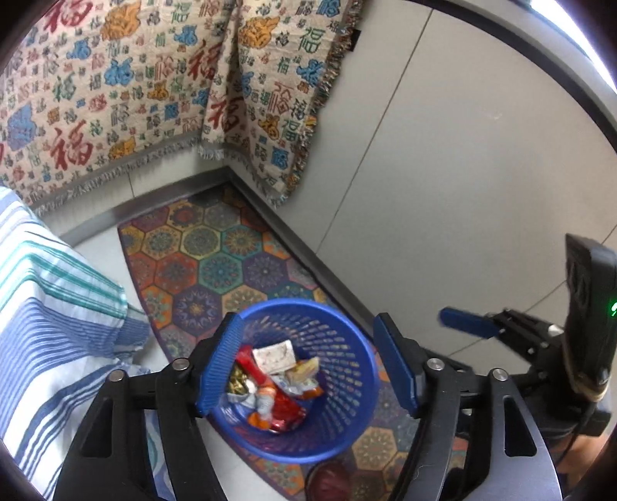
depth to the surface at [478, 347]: 0.350 m.
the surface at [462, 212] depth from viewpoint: 0.313 m.
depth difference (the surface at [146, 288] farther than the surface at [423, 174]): 0.201 m.
